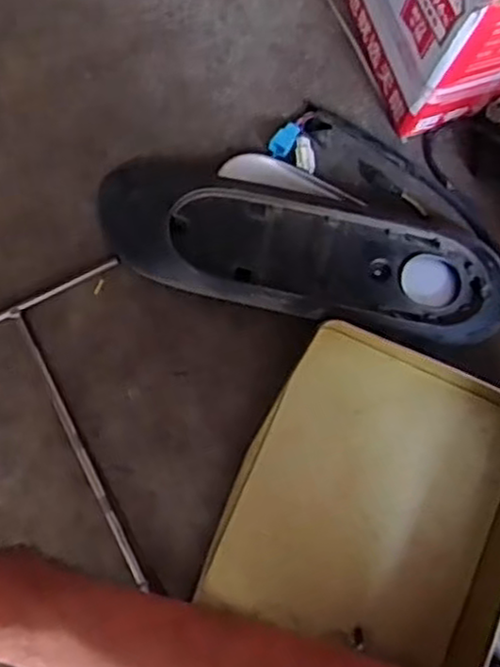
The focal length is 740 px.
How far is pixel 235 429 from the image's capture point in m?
0.644

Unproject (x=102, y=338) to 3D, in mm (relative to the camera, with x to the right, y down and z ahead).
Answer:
(-131, 4, 649)

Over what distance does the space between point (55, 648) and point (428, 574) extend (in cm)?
37.8

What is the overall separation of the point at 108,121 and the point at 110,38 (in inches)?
3.58

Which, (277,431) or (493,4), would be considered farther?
(277,431)

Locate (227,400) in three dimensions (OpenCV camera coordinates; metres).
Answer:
(-0.020, 0.058, 0.646)

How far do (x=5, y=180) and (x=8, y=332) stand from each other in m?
0.142

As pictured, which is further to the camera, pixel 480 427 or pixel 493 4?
pixel 480 427

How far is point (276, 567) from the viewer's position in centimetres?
64.6

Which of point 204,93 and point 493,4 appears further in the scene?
point 204,93

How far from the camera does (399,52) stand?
635 mm

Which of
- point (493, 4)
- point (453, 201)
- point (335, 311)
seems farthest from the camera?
point (453, 201)

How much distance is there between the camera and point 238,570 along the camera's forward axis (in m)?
0.644

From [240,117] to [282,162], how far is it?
6.9cm

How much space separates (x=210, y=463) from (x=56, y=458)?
0.131 meters

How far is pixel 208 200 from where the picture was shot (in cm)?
65.1

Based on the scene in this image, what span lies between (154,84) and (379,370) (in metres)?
0.343

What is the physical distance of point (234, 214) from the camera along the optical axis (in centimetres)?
64.9

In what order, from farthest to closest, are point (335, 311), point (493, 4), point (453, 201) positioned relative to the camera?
point (453, 201) → point (335, 311) → point (493, 4)

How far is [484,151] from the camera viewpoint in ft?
2.297

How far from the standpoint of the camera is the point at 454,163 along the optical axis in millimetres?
708

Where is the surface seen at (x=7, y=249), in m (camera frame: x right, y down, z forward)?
(-0.221, -0.077, 0.657)

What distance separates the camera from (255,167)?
66.7cm
